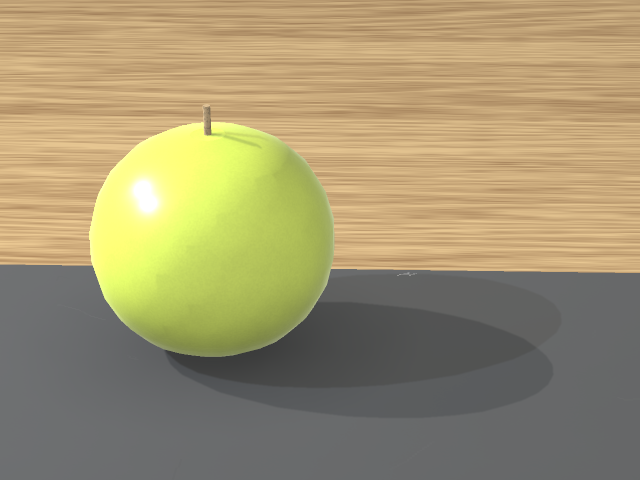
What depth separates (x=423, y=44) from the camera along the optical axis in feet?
11.924

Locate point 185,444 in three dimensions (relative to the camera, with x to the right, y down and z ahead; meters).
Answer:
(-0.043, 0.065, 0.886)

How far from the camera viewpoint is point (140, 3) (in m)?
3.819

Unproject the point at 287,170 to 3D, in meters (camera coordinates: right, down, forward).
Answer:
(-0.011, -0.023, 0.918)

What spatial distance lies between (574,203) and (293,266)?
2243mm

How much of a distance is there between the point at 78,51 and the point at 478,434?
2.801 m

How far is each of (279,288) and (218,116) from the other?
2.513 meters

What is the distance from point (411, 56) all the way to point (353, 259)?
2.112ft

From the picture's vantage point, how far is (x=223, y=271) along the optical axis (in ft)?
2.954

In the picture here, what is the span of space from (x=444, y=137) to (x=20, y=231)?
54.3 centimetres

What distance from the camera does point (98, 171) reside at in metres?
3.261

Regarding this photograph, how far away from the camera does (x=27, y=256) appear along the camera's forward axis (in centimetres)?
304.1

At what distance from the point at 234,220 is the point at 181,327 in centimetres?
4.1

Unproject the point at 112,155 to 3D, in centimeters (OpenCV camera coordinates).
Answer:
(-24.5, -10.0, 330.6)

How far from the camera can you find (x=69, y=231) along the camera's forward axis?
10.173ft

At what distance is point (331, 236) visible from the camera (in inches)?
36.62

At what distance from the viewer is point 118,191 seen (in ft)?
3.009

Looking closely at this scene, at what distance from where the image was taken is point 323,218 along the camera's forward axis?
3.034 feet
